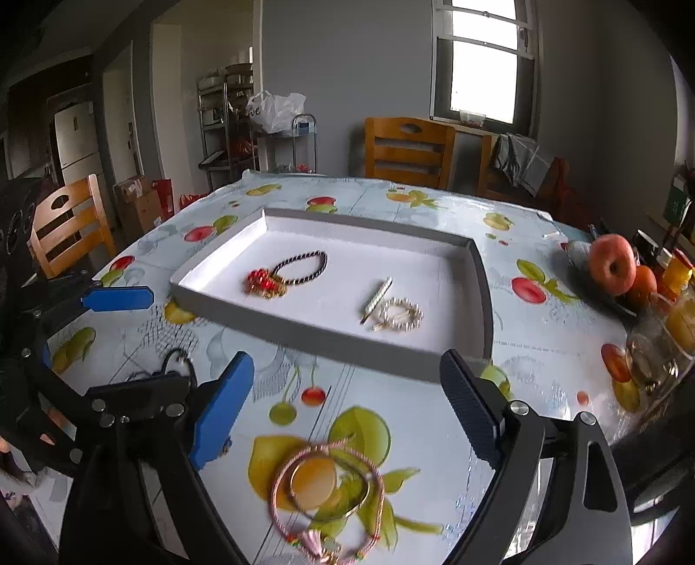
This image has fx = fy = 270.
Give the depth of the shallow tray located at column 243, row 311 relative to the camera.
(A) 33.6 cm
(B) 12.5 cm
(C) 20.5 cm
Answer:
(C) 20.5 cm
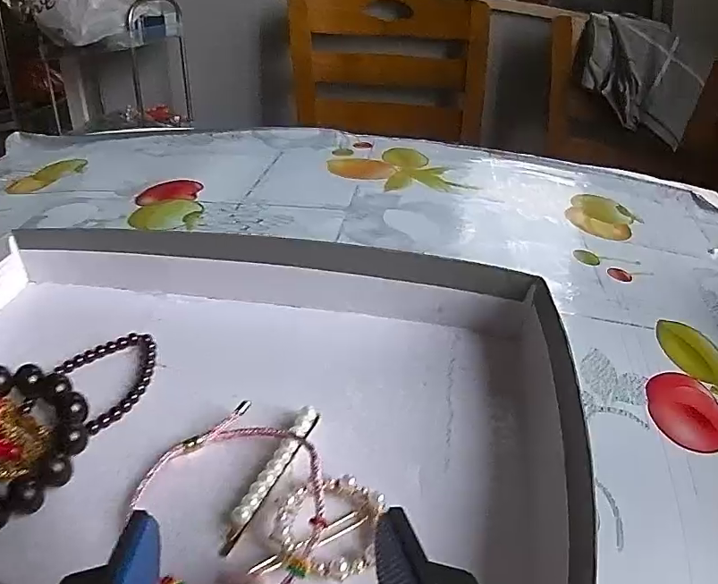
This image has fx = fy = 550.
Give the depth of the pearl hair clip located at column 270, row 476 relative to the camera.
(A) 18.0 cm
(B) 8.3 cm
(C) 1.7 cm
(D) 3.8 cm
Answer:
(A) 18.0 cm
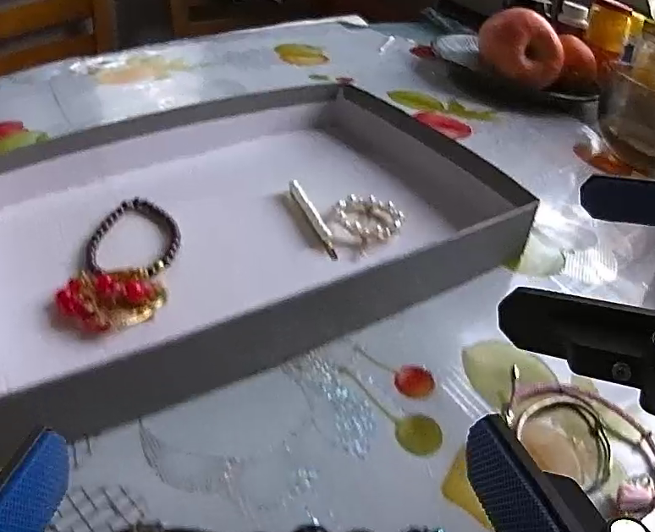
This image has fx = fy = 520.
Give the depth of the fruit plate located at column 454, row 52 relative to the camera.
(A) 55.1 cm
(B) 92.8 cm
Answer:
(A) 55.1 cm
